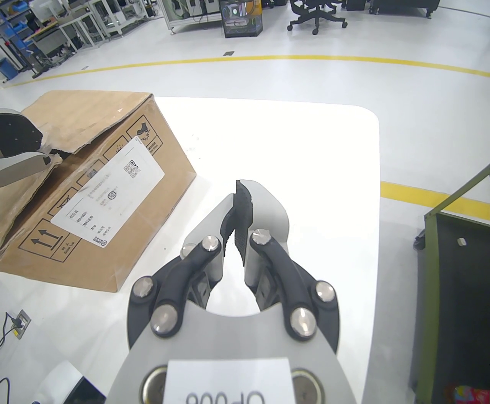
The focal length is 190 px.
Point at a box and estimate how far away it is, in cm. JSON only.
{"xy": [95, 184], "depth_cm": 20.2}
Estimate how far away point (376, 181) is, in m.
0.29
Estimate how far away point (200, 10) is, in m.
2.62
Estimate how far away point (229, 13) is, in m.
2.25
